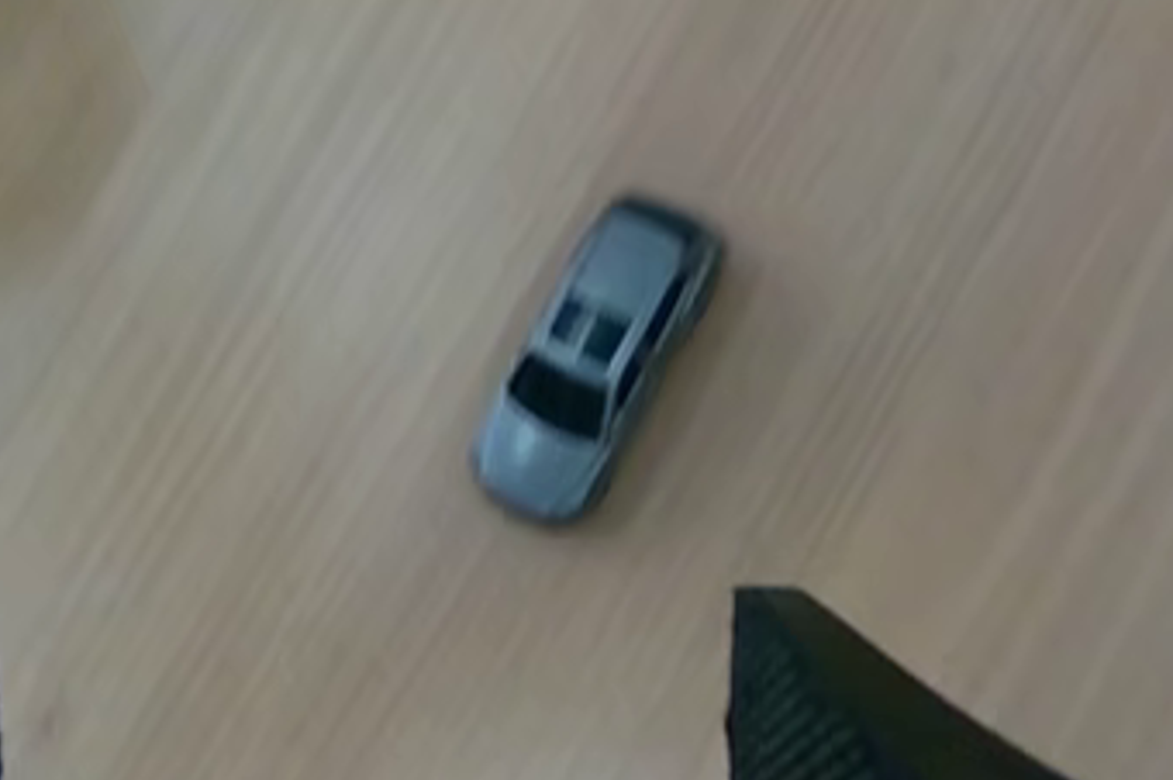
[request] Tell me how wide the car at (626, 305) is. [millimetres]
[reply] 26 mm
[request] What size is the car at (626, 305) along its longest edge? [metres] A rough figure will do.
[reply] 0.06 m
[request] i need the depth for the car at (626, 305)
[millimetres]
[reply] 249 mm
